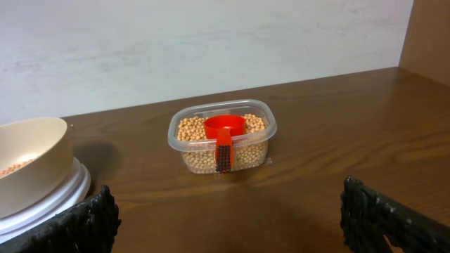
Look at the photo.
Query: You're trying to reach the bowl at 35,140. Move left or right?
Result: left
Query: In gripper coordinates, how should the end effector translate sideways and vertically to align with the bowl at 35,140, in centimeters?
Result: left 30.2; down 10.1
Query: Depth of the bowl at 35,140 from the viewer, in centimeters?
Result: 36.2
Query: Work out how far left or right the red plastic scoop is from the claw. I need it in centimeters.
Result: right 0.5
